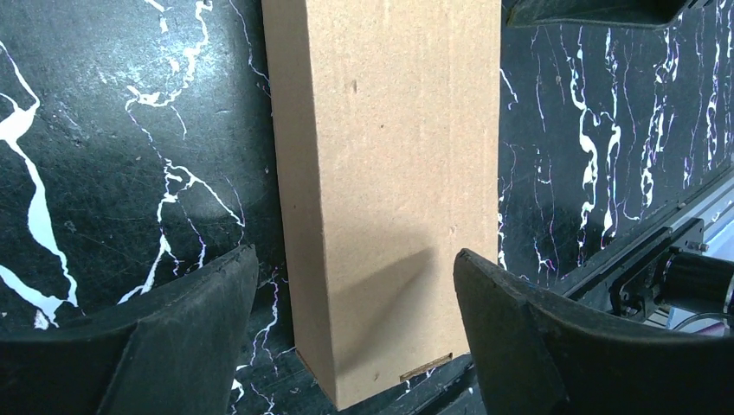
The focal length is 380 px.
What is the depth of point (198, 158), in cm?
15.3
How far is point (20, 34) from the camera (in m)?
0.12
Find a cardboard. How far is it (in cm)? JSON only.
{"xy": [383, 65], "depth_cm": 13.2}
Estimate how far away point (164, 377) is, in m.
0.08
